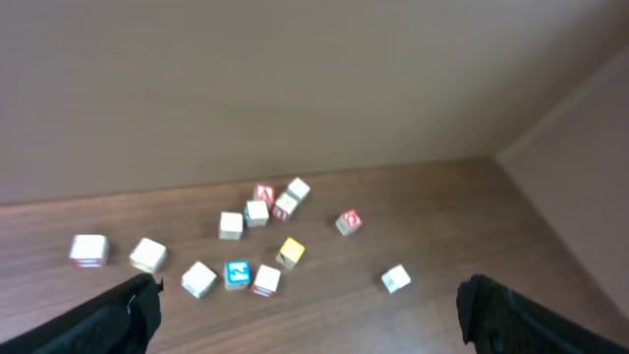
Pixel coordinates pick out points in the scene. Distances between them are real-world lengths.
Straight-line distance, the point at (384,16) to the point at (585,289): 29.6 inches.
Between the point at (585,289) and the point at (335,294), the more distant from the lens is the point at (585,289).
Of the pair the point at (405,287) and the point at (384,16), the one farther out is the point at (405,287).
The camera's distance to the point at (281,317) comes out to 17.6 inches.
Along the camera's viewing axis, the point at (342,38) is 15.4 inches out.
